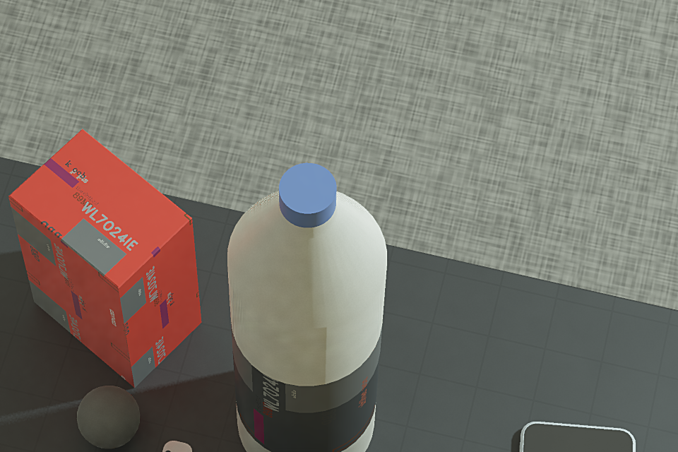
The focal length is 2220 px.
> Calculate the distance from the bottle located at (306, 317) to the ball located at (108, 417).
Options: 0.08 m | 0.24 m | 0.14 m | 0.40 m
0.24 m
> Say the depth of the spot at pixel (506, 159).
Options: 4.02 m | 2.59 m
2.59 m
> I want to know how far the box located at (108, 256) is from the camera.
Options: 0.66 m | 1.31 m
1.31 m
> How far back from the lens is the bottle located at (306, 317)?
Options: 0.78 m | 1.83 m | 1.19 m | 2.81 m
1.19 m
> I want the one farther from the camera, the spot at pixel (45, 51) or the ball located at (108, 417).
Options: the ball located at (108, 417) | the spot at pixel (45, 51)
the spot at pixel (45, 51)
